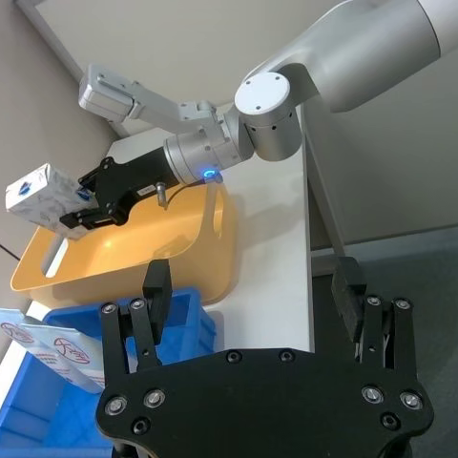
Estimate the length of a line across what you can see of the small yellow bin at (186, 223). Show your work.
Actual size ≈ 29.0 cm
Edges: (26, 249), (234, 242)
Apparent size = sqrt((234 - 26)^2 + (249 - 242)^2) = 208 px
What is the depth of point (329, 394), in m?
0.11
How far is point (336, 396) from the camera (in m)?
0.11
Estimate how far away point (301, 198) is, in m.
0.60
